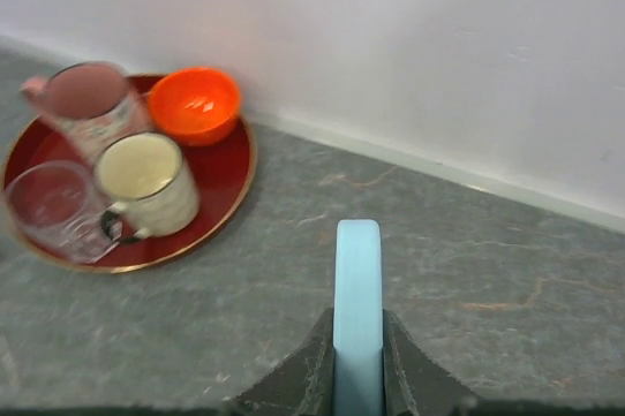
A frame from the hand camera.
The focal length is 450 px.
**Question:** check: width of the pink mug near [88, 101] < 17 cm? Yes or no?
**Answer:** Yes

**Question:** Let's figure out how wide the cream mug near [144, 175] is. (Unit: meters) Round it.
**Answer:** 0.09

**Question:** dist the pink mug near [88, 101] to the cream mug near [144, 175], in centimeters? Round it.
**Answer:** 9

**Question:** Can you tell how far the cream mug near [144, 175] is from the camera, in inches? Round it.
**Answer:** 19

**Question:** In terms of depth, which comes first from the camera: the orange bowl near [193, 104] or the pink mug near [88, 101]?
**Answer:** pink mug

